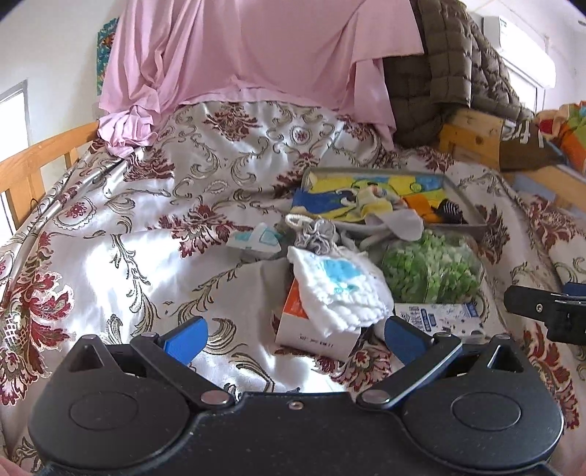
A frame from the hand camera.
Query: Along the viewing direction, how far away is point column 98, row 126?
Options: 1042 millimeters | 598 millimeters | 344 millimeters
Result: 598 millimeters
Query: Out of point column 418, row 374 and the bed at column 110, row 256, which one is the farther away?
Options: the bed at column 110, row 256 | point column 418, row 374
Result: the bed at column 110, row 256
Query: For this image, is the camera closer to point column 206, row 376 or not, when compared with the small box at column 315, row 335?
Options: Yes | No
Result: Yes
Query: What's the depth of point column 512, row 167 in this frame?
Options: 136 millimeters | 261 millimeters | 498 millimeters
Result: 498 millimeters
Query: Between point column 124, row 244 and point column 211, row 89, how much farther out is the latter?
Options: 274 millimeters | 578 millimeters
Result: 578 millimeters
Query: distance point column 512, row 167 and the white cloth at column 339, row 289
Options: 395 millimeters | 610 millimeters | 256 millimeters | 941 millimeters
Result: 610 millimeters
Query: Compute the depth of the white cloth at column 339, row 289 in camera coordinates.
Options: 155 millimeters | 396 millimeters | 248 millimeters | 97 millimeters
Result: 248 millimeters
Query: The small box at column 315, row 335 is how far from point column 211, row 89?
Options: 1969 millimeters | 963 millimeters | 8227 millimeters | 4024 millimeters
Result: 963 millimeters
